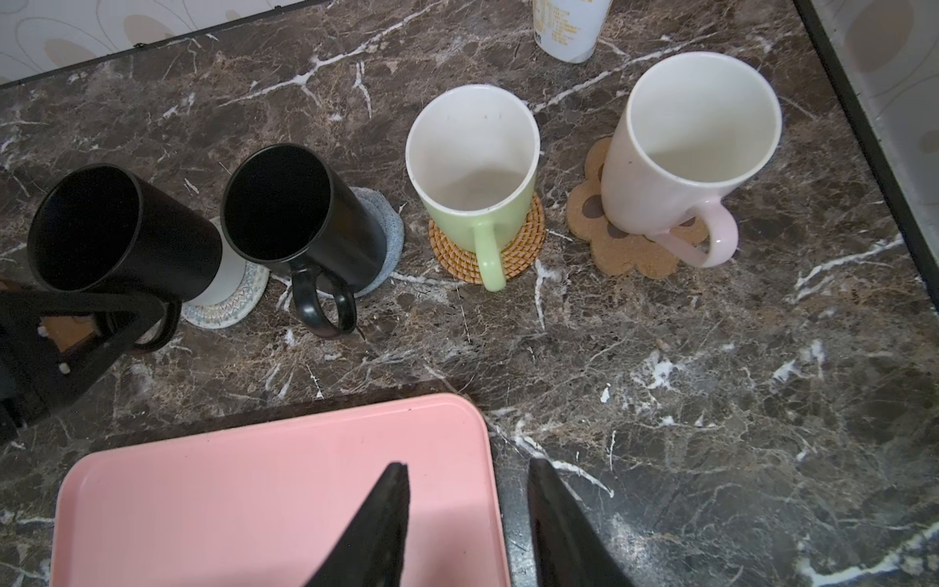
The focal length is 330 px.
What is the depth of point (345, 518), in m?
0.268
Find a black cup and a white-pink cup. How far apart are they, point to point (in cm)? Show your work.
Black cup: at (298, 225), depth ≈ 28.9 cm
White-pink cup: at (699, 127), depth ≈ 22.6 cm
Gap across the image ≈ 31.2 cm
Depth gap = 28.9 - 22.6 = 6.3 cm
Straight-line distance = √(gap across the image² + depth gap²) = √(31.2² + 6.3²) = 31.8 cm
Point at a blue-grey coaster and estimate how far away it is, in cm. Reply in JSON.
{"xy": [383, 213], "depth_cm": 31.4}
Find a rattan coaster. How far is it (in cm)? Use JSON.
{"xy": [523, 249], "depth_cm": 29.2}
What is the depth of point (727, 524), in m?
0.239
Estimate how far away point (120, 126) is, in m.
0.383
